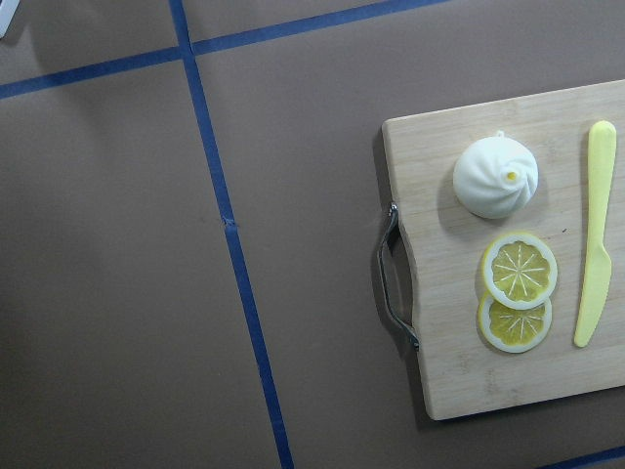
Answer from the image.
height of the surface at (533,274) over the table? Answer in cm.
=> 1.5 cm
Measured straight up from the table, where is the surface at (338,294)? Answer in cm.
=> 0.0 cm
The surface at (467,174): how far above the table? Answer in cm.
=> 3.5 cm
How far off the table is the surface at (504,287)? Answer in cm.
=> 1.7 cm
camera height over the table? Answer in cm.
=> 35.3 cm
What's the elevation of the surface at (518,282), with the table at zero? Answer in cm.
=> 1.6 cm
